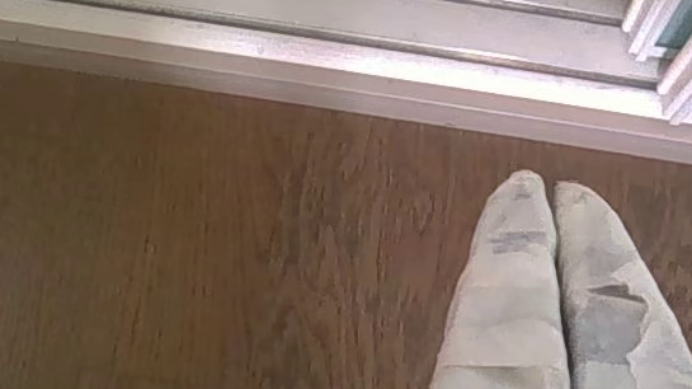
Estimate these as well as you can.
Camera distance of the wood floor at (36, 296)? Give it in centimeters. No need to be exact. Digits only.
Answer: 60
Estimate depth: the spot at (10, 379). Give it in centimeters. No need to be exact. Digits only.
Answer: 60
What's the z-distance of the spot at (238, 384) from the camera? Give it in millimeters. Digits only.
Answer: 575
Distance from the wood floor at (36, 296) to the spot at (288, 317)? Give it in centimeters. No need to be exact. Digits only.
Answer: 18
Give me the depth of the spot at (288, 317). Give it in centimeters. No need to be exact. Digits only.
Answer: 58
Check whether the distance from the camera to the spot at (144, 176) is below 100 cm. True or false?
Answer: true
